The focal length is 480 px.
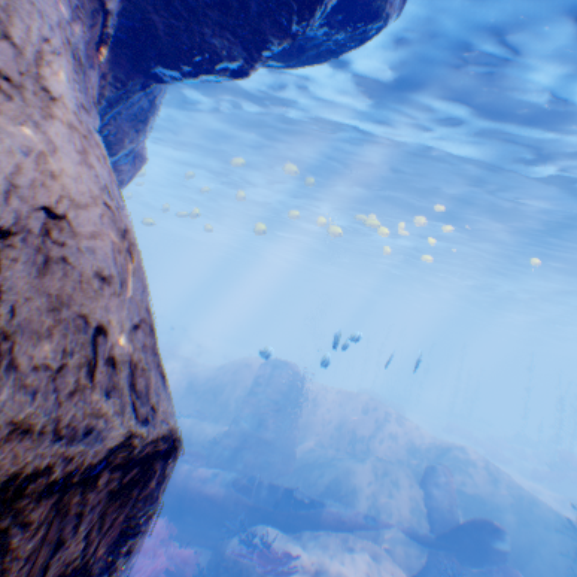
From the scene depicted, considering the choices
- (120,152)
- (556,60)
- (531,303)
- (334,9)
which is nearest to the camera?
(334,9)

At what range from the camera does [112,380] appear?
2.17m

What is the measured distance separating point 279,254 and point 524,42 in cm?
5315

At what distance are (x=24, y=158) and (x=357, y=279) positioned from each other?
210ft

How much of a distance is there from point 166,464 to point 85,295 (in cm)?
105

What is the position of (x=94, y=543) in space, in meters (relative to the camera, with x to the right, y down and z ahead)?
(-0.77, 1.03, 2.25)

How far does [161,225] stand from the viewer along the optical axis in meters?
69.5

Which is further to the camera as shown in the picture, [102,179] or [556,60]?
[556,60]

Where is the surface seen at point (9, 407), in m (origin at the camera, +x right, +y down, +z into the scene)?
(-0.82, 0.34, 1.63)

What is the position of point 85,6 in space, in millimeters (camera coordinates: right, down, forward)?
(-1300, -1848, 3134)

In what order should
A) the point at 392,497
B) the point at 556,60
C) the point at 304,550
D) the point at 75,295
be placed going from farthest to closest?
the point at 392,497
the point at 304,550
the point at 556,60
the point at 75,295

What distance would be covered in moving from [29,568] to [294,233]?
41.6m

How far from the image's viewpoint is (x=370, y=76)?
42.1ft

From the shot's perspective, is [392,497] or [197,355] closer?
[392,497]

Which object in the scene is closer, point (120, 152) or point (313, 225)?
point (120, 152)

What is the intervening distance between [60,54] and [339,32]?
3.89 meters

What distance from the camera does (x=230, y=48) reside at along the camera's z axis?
4431mm

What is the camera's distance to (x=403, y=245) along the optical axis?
3403cm

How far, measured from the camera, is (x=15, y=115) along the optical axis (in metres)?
2.05

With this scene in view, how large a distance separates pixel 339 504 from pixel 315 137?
13.0 metres

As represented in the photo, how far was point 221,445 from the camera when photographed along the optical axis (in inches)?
663

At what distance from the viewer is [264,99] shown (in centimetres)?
1667

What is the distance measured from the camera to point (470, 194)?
19.5 m
